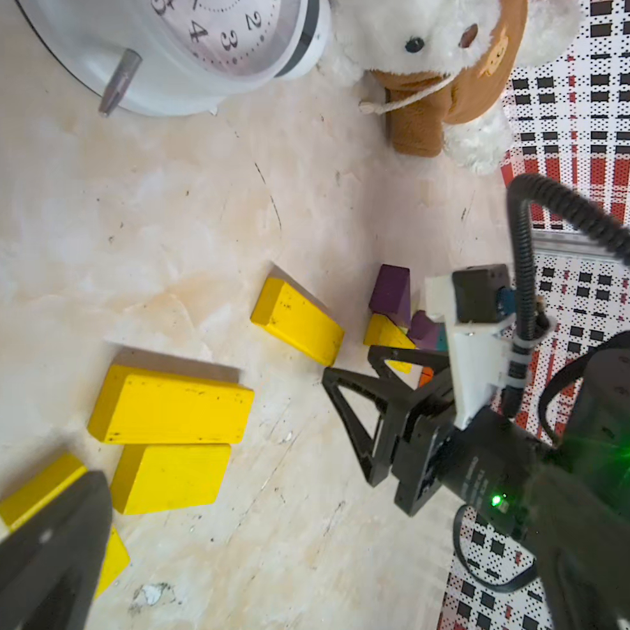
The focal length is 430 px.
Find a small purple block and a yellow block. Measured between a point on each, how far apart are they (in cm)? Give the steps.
Small purple block: pixel (390, 295), depth: about 38.7 cm
Yellow block: pixel (288, 316), depth: about 27.8 cm
Offset in the image plane: about 8.4 cm
Depth offset = 38.7 - 27.8 = 10.9 cm
Straight-line distance = sqrt(offset in the image plane^2 + depth offset^2) = sqrt(8.4^2 + 10.9^2) = 13.8 cm
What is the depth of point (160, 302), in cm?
21.6
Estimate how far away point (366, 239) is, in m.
0.376
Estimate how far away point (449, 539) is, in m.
0.714
